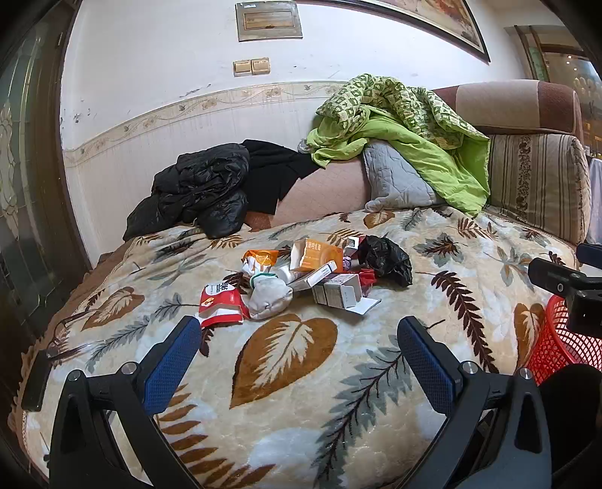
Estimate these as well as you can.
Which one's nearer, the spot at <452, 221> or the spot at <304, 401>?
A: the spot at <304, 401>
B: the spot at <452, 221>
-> A: the spot at <304, 401>
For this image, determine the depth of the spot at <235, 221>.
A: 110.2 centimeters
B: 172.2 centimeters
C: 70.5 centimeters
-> C: 70.5 centimeters
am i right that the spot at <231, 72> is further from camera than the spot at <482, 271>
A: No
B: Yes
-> B: Yes
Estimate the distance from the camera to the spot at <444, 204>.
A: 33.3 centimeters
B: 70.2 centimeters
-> B: 70.2 centimeters
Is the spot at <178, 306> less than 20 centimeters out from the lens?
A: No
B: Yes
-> A: No
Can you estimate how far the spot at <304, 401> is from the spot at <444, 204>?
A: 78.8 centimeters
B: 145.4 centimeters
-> A: 78.8 centimeters
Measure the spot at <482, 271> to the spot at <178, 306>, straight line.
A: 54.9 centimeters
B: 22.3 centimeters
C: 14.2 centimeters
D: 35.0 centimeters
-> A: 54.9 centimeters
